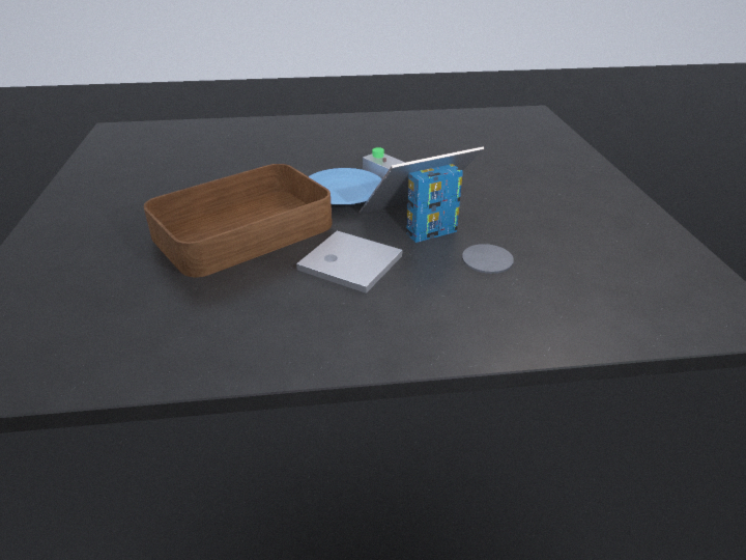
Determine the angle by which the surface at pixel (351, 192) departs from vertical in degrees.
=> 90
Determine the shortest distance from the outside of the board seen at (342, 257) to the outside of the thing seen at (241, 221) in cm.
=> 3.0
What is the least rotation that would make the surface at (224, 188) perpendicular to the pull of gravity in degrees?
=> 90
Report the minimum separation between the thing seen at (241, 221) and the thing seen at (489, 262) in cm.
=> 25.0
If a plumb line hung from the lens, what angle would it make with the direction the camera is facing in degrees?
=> 55
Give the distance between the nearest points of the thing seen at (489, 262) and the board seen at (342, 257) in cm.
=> 10.2
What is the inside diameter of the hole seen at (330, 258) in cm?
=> 2.3
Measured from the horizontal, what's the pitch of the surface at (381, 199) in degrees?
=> 49
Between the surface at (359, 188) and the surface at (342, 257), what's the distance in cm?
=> 27.9
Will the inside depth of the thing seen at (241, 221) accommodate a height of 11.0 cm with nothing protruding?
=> no
